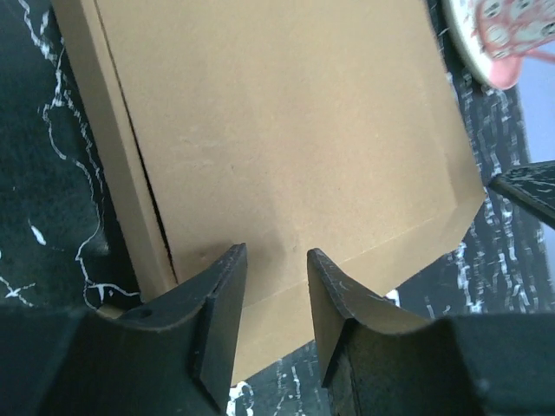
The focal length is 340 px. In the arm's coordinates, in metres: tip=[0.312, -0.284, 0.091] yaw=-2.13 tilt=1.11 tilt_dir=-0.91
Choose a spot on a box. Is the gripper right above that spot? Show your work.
Box: at (288, 127)
Spot straight below the gripper: (256, 254)
Error right in the picture ≈ 0.017 m
Error up in the picture ≈ 0.067 m
Picture right, in the arm's axes = (cos(yaw), sin(yaw)) = (cos(-2.13), sin(-2.13)) = (-0.531, -0.848)
Picture up, in the arm's axes = (-sin(yaw), cos(yaw)) = (0.848, -0.531)
Move = error right × picture right + error up × picture up = 0.017 × (-0.531, -0.848) + 0.067 × (0.848, -0.531) = (0.048, -0.050) m
Target = tip + move = (0.312, -0.284) + (0.048, -0.050) = (0.360, -0.334) m
Distance to move = √(0.048² + (-0.050)²) = 0.069 m
Lined up (within 0.02 m)? 0.069 ≥ 0.02, so no
